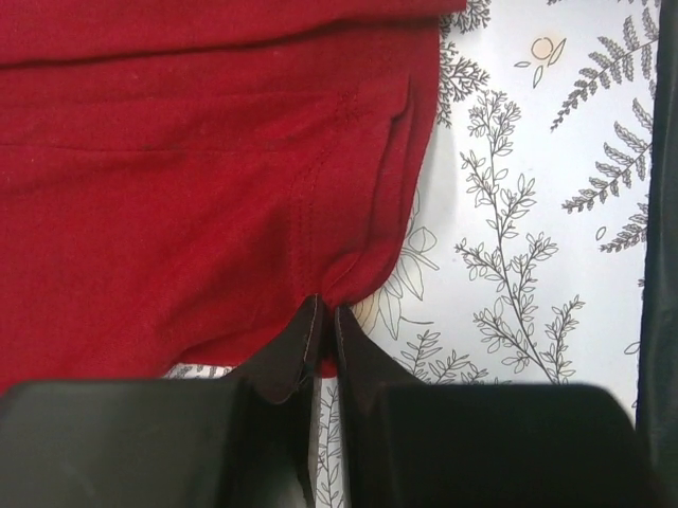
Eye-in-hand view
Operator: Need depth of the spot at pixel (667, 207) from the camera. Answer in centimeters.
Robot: 14.2cm
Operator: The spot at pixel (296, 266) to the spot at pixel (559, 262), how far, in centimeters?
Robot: 9.3cm
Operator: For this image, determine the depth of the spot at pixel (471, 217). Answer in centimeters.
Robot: 14.8cm
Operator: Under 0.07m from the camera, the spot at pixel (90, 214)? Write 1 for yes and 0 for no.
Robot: 0
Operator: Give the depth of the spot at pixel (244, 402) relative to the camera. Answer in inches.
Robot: 1.6in
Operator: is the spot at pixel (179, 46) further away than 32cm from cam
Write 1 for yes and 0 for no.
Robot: 0
